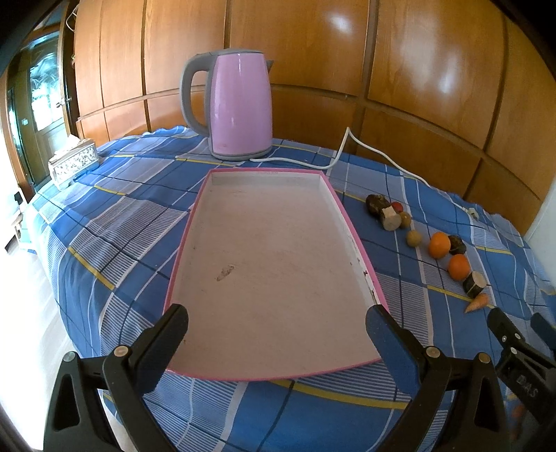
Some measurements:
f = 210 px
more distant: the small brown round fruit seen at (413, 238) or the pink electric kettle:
The pink electric kettle
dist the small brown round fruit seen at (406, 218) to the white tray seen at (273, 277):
23.8 cm
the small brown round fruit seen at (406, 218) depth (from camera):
29.5 cm
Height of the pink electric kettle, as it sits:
21.5 cm
